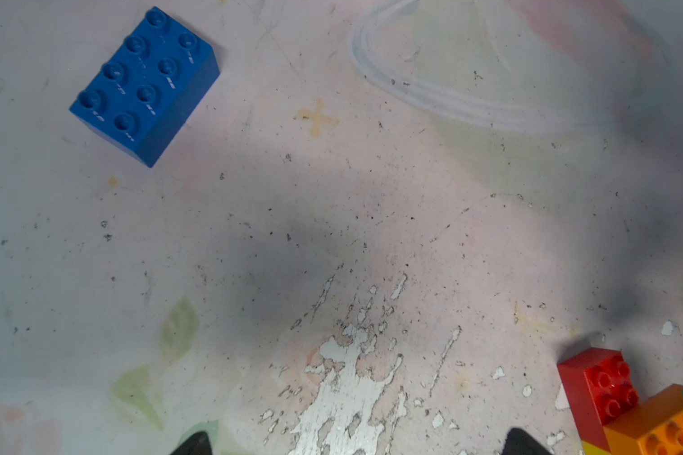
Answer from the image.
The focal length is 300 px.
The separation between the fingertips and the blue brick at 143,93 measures 17.1 centimetres.
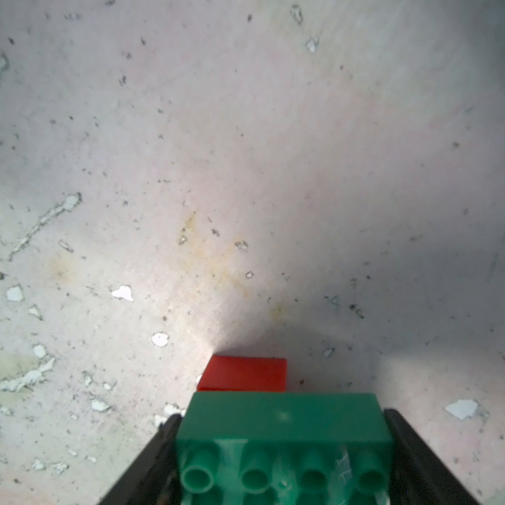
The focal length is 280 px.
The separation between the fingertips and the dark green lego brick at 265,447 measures 1.8 centimetres.
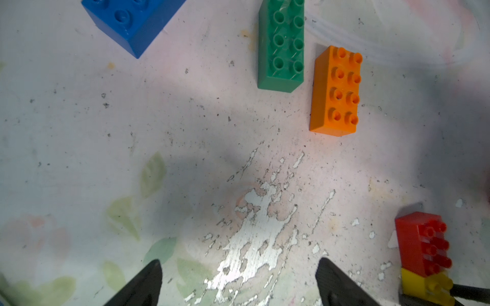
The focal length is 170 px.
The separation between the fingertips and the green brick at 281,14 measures 16.2 centimetres.
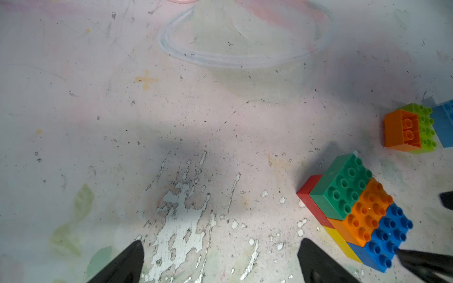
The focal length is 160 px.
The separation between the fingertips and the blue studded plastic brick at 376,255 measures 16.7 centimetres.
